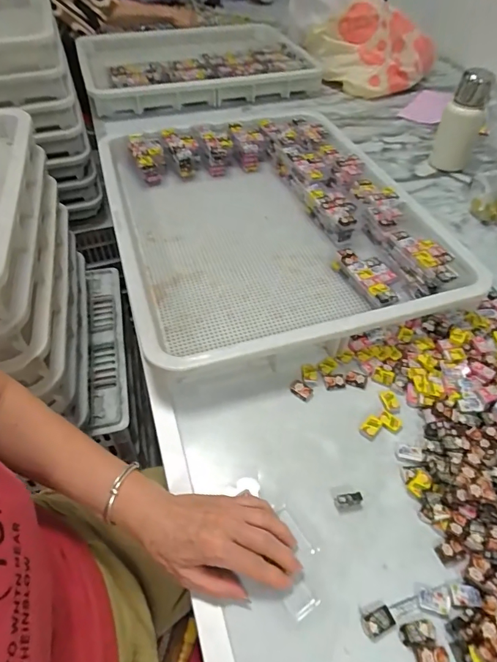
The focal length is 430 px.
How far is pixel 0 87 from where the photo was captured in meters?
0.854

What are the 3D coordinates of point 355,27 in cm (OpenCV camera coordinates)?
(26.3, -74.9, 106.2)

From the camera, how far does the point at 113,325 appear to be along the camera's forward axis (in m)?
0.906

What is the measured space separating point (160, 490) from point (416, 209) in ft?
1.868

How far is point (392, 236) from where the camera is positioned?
646 millimetres

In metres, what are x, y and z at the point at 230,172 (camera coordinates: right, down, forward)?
(-0.035, -0.312, 0.846)

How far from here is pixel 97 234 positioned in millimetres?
1148

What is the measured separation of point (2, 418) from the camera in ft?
1.293

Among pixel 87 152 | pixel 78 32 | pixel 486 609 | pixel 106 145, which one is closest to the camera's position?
pixel 486 609

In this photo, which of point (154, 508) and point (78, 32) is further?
point (78, 32)

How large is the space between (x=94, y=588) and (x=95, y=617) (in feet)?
0.080

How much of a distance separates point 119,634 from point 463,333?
53.0cm

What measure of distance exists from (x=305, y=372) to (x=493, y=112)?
2.162 ft

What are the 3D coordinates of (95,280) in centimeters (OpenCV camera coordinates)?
(-35.3, -11.6, 99.3)

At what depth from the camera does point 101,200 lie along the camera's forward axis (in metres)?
1.086

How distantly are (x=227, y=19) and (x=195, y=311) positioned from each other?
4.703ft

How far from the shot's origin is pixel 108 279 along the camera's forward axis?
3.270 ft

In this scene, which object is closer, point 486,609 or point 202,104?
point 486,609

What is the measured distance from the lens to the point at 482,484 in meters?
0.440

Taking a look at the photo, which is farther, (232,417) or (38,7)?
(38,7)

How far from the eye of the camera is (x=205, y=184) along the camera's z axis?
0.814m

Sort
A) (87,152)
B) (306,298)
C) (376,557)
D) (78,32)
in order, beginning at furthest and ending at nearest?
(78,32) → (87,152) → (306,298) → (376,557)

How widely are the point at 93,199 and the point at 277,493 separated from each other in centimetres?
90.4
